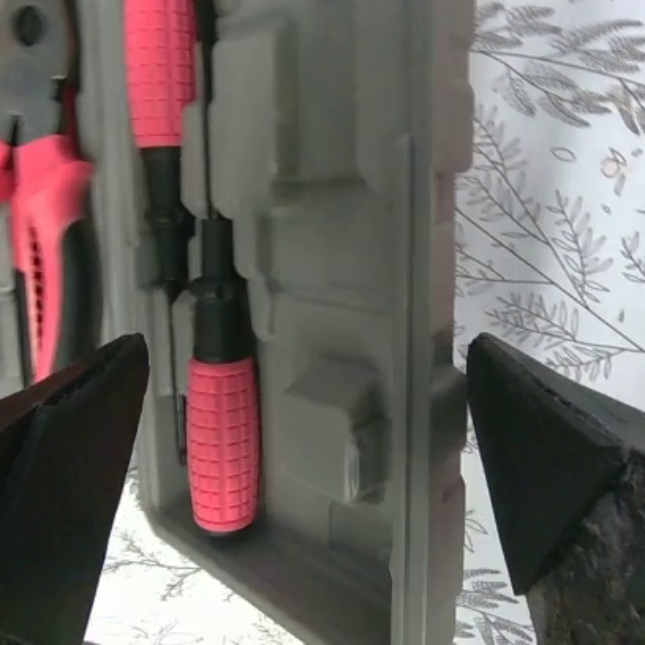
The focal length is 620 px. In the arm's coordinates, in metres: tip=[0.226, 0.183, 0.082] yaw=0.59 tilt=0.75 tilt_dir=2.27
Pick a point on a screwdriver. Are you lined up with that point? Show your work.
Screwdriver: at (223, 407)
Where the gripper would land if lowered vertically: (312, 334)
Gap right in the picture ~ -0.028 m
Gap up in the picture ~ -0.026 m
Picture right, in the arm's axes = (cos(yaw), sin(yaw)) = (cos(0.59), sin(0.59)) = (0.831, 0.556)
Picture up, in the arm's axes = (-sin(yaw), cos(yaw)) = (-0.556, 0.831)
Move = gap right * picture right + gap up * picture up = -0.028 * (0.831, 0.556) + (-0.026) * (-0.556, 0.831) = (-0.009, -0.037) m
New position = tip + move = (0.226, 0.183) + (-0.009, -0.037) = (0.217, 0.146) m
Distance to move = sqrt((-0.009)**2 + (-0.037)**2) = 0.038 m
Lined up (within 0.02 m)? 0.038 >= 0.02, so no
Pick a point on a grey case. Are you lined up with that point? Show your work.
Grey case: at (342, 111)
Where the gripper would land if lowered vertically: (312, 334)
Gap right in the picture ~ 0.009 m
Gap up in the picture ~ 0.057 m
Picture right, in the arm's axes = (cos(yaw), sin(yaw)) = (cos(0.59), sin(0.59)) = (0.831, 0.556)
Picture up, in the arm's axes = (-sin(yaw), cos(yaw)) = (-0.556, 0.831)
Move = gap right * picture right + gap up * picture up = 0.009 * (0.831, 0.556) + 0.057 * (-0.556, 0.831) = (-0.024, 0.052) m
New position = tip + move = (0.226, 0.183) + (-0.024, 0.052) = (0.202, 0.235) m
Distance to move = sqrt((-0.024)**2 + 0.052**2) = 0.057 m
Lined up (within 0.02 m)? 0.057 >= 0.02, so no
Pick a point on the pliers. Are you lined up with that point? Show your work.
Pliers: at (15, 154)
Where the gripper would land if lowered vertically: (312, 334)
Gap right in the picture ~ -0.097 m
Gap up in the picture ~ 0.051 m
Picture right, in the arm's axes = (cos(yaw), sin(yaw)) = (cos(0.59), sin(0.59)) = (0.831, 0.556)
Picture up, in the arm's axes = (-sin(yaw), cos(yaw)) = (-0.556, 0.831)
Move = gap right * picture right + gap up * picture up = -0.097 * (0.831, 0.556) + 0.051 * (-0.556, 0.831) = (-0.109, -0.012) m
New position = tip + move = (0.226, 0.183) + (-0.109, -0.012) = (0.117, 0.171) m
Distance to move = sqrt((-0.109)**2 + (-0.012)**2) = 0.110 m
Lined up (within 0.02 m)? 0.110 >= 0.02, so no
